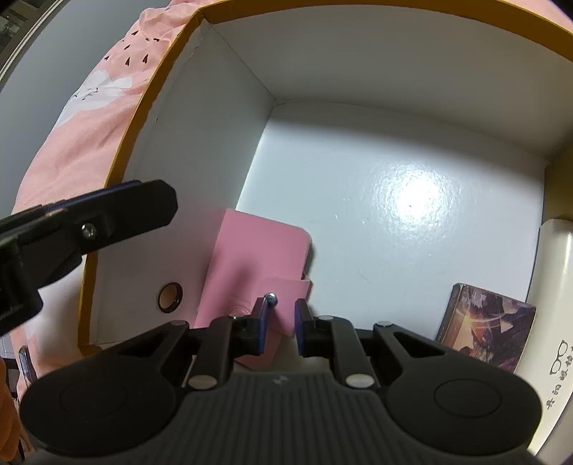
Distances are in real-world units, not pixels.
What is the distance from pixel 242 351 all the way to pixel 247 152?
0.498 ft

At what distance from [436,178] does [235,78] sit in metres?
0.152

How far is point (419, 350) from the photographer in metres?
0.070

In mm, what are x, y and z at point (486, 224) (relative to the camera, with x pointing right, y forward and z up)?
(130, 138, 12)

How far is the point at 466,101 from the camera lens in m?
0.126

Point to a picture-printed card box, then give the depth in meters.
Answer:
(487,332), 0.113 meters

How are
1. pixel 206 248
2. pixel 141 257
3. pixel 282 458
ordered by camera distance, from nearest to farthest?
1. pixel 282 458
2. pixel 141 257
3. pixel 206 248

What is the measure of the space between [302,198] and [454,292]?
0.122 m

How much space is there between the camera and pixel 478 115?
0.131 m

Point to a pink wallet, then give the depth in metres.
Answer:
(258, 243), 0.176 metres

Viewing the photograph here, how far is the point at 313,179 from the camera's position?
190mm

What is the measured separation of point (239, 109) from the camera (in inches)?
6.79

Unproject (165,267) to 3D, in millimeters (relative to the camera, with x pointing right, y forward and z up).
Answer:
(-73, 152, -15)

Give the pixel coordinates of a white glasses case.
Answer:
(554,322)

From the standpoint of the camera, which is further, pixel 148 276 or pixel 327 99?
pixel 327 99

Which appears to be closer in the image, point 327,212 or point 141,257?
point 141,257

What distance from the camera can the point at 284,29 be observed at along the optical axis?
0.123 meters

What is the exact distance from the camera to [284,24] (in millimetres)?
118

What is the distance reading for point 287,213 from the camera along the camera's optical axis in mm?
194
